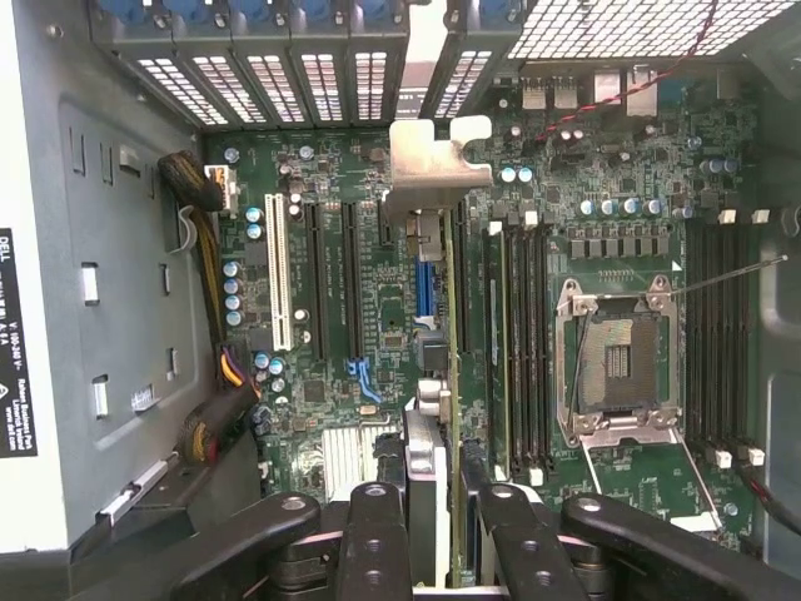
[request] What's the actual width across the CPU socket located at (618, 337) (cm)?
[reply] 7.7 cm.
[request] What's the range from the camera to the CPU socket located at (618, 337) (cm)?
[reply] 29.5 cm.
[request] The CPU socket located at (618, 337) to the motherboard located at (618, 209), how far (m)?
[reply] 0.076 m.
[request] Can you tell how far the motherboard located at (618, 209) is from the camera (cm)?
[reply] 29.0 cm.
